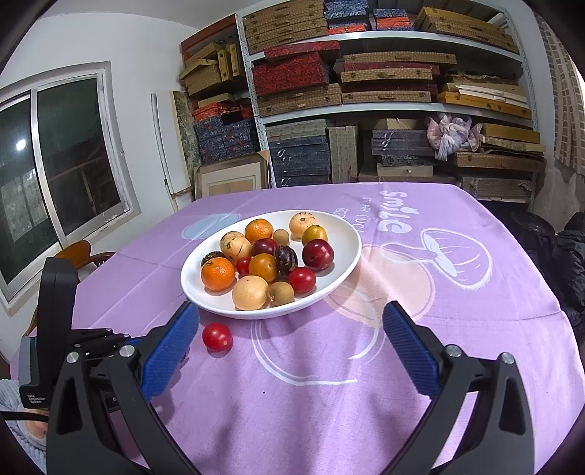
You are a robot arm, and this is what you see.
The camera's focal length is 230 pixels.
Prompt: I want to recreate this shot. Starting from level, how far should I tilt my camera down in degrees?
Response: 27

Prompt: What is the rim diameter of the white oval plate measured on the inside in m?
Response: 0.247

